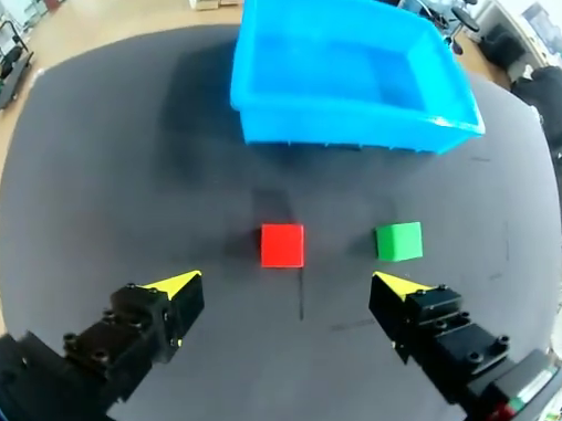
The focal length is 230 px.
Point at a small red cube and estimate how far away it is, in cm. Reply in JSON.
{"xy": [283, 245], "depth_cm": 15.8}
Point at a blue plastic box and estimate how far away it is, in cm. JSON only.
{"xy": [342, 126], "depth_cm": 17.2}
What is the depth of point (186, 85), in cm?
21.5
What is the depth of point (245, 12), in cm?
15.6
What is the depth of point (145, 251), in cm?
17.1
